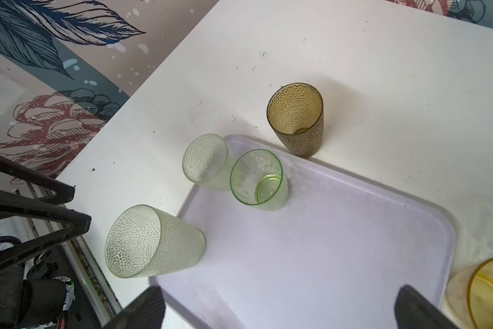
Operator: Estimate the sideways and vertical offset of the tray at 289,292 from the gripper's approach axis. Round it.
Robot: 0.02 m right; 0.20 m down
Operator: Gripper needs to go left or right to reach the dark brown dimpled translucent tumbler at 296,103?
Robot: right
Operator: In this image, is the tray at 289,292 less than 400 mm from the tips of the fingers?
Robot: yes
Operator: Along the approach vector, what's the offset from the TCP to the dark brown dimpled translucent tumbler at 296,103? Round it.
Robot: approx. 0.30 m
